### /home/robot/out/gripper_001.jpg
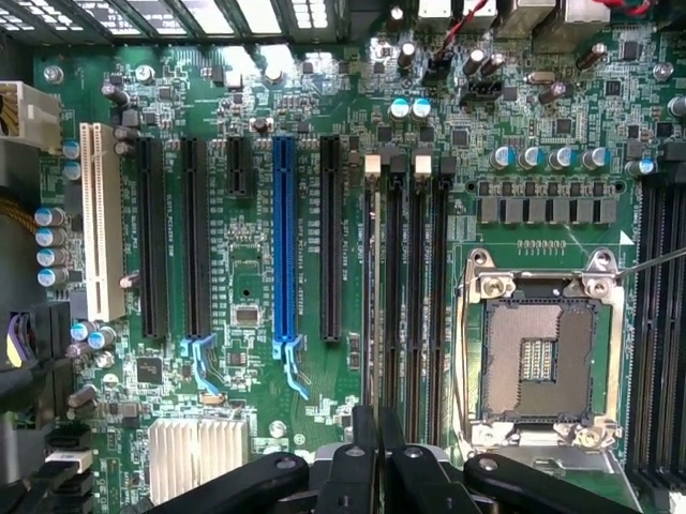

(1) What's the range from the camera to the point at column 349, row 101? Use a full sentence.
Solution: The z-distance from the camera to the point at column 349, row 101 is 0.189 metres.
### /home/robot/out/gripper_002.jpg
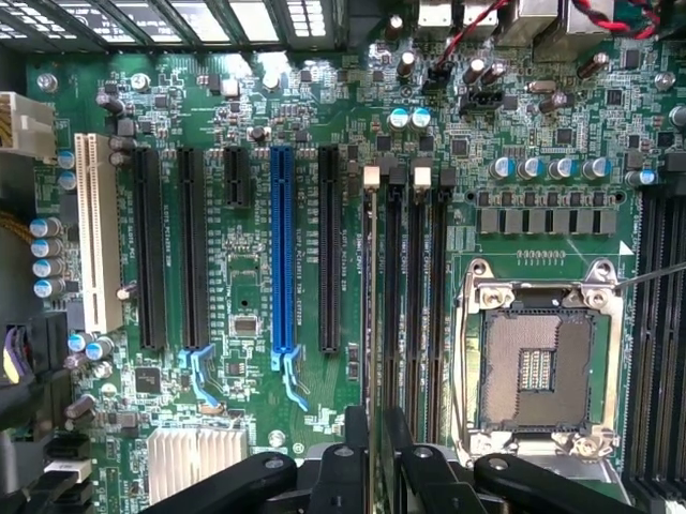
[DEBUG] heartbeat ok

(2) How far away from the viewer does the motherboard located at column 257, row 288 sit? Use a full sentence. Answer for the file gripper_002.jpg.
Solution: From where the picture was taken, the motherboard located at column 257, row 288 is about 0.195 metres away.
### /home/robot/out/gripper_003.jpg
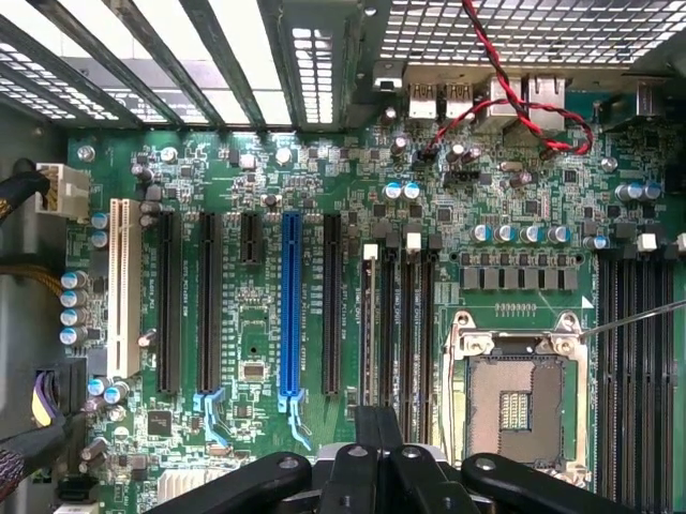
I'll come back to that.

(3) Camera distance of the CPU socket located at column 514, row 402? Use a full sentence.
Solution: The camera is separated from the CPU socket located at column 514, row 402 by 0.218 metres.
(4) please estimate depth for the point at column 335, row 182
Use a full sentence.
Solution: Measured from the camera, the point at column 335, row 182 is 0.218 metres away.
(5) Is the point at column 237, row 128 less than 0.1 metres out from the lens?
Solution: No
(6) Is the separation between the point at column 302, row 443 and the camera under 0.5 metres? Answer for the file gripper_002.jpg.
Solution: Yes
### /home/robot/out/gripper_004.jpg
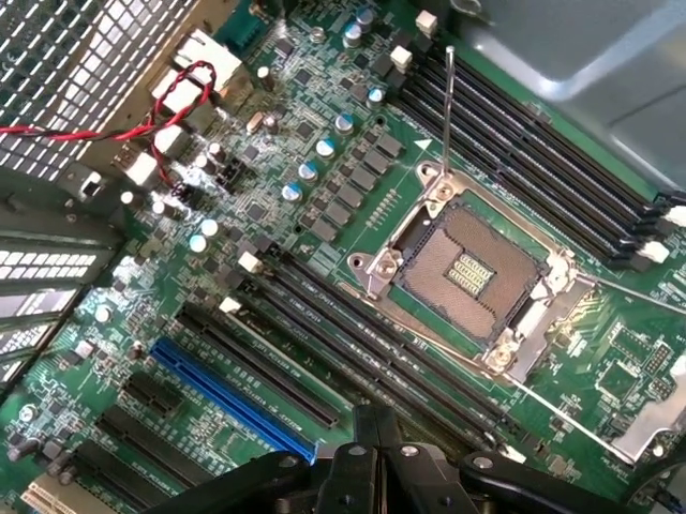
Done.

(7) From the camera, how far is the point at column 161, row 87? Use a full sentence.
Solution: The distance between the lens and the point at column 161, row 87 is 0.176 metres.
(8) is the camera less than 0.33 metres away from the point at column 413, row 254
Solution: Yes
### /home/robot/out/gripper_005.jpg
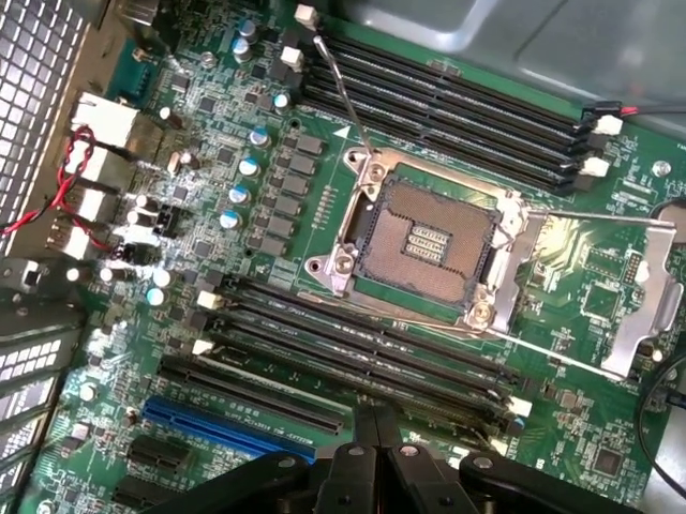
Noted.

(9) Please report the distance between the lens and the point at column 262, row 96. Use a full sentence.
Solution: Seen from the camera, the point at column 262, row 96 lies at a depth of 0.203 metres.
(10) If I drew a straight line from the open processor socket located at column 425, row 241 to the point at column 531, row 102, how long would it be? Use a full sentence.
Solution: The distance of the open processor socket located at column 425, row 241 from the point at column 531, row 102 is about 0.087 metres.
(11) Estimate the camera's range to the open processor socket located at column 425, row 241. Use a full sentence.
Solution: From the viewpoint of this photo, the open processor socket located at column 425, row 241 is 0.206 metres away.
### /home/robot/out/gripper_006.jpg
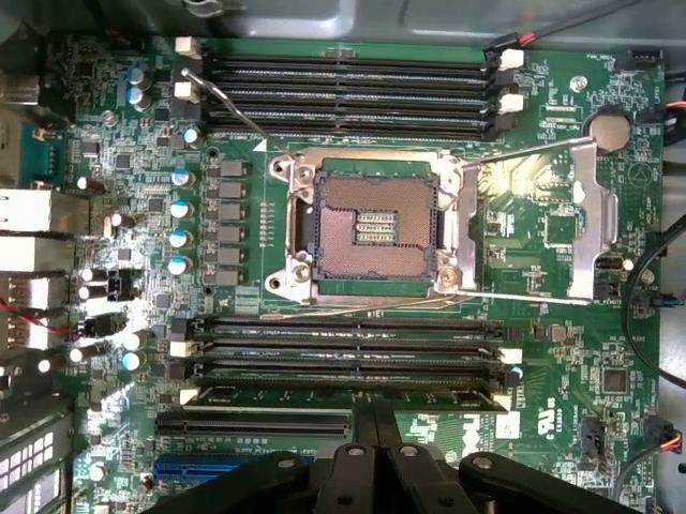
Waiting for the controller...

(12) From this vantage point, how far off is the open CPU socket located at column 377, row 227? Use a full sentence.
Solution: The camera is separated from the open CPU socket located at column 377, row 227 by 0.205 metres.
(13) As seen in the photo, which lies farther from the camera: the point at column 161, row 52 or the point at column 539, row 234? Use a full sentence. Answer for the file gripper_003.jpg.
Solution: Of the point at column 161, row 52 and the point at column 539, row 234, the more distant from the viewpoint is the point at column 539, row 234.
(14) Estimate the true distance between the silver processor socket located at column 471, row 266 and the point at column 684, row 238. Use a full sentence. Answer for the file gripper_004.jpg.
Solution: Between the silver processor socket located at column 471, row 266 and the point at column 684, row 238, the distance is 0.110 metres.
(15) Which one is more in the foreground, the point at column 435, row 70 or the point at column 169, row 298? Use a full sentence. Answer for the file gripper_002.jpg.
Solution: The point at column 435, row 70 and the point at column 169, row 298 differ in depth, and the closer of them is the point at column 435, row 70.
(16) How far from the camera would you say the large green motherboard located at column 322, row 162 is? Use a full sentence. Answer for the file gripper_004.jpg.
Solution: The estimated depth of the large green motherboard located at column 322, row 162 from the camera is 0.206 metres.
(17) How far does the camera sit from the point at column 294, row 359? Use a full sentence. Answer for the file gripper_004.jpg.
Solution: The camera sees the point at column 294, row 359 at a depth of 0.202 metres.
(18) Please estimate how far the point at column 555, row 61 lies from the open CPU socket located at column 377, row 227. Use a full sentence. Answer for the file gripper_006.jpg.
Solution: distance from the point at column 555, row 61 to the open CPU socket located at column 377, row 227 is roughly 0.122 metres
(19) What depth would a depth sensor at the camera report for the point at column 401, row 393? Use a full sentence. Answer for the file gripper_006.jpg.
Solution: The camera depth at the point at column 401, row 393 is 0.194 metres.
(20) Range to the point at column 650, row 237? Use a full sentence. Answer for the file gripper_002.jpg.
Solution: The camera sees the point at column 650, row 237 at a depth of 0.185 metres.
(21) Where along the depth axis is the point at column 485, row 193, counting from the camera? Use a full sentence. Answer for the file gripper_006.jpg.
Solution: The distance from the camera to the point at column 485, row 193 comes out to 0.207 metres.
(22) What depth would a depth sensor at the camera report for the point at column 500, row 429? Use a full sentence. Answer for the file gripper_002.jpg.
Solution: The point at column 500, row 429 is at a depth of 0.197 metres.
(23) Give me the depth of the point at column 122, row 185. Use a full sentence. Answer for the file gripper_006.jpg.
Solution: Seen from the camera, the point at column 122, row 185 lies at a depth of 0.203 metres.
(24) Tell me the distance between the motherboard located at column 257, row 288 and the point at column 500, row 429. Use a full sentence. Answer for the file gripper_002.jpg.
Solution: Taking depth into account, the motherboard located at column 257, row 288 and the point at column 500, row 429 are 0.132 metres apart.
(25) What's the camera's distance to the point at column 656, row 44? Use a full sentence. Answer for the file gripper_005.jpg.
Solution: The camera is separated from the point at column 656, row 44 by 0.156 metres.
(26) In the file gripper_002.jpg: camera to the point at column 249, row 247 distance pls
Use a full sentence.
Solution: Seen from the camera, the point at column 249, row 247 lies at a depth of 0.193 metres.
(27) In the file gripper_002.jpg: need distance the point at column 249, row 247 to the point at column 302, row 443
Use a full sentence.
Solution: The point at column 302, row 443 lies at a distance from the point at column 249, row 247 of about 0.097 metres.
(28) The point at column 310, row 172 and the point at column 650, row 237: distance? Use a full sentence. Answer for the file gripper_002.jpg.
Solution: The vector from the point at column 310, row 172 to the point at column 650, row 237 has a length of 0.154 metres.
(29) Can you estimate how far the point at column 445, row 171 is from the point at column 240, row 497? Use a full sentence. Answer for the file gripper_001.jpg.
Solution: distance from the point at column 240, row 497 to the point at column 445, row 171 is roughly 0.138 metres
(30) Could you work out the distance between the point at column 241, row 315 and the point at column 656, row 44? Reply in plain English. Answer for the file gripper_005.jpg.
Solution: Straight-line distance, the point at column 241, row 315 to the point at column 656, row 44: 0.202 metres.
